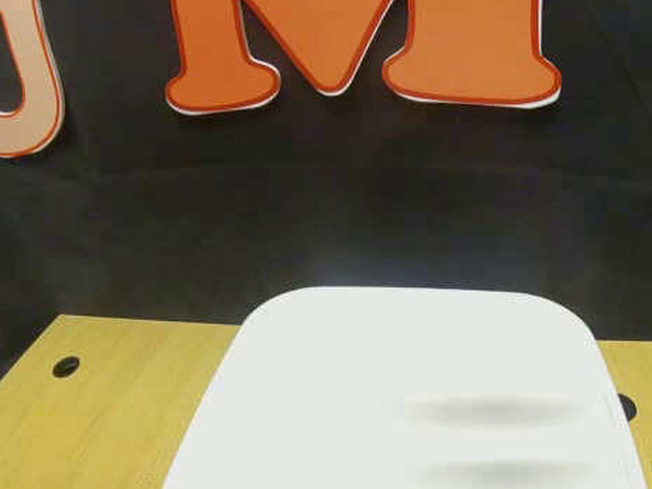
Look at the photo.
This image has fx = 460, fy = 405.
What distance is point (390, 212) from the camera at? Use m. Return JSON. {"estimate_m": 0.42}
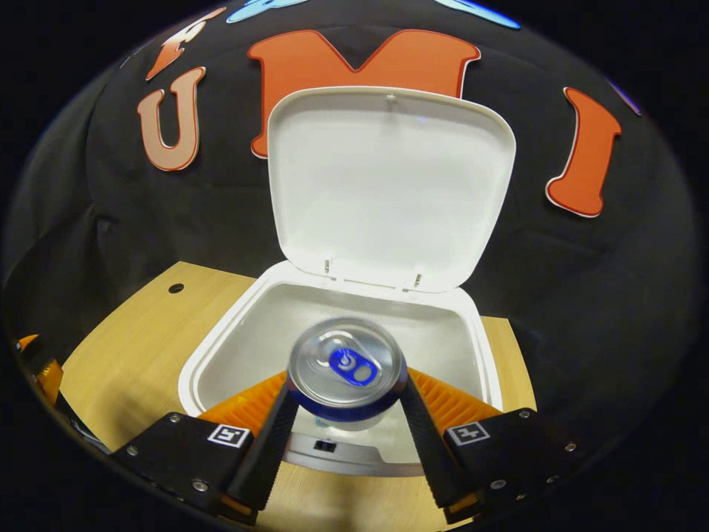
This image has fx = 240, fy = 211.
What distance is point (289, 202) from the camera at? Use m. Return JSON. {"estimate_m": 0.19}
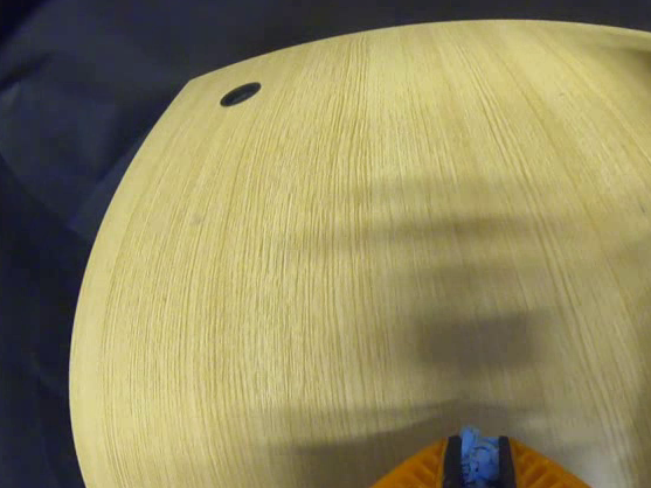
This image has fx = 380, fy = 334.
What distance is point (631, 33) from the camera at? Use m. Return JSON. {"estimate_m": 0.29}
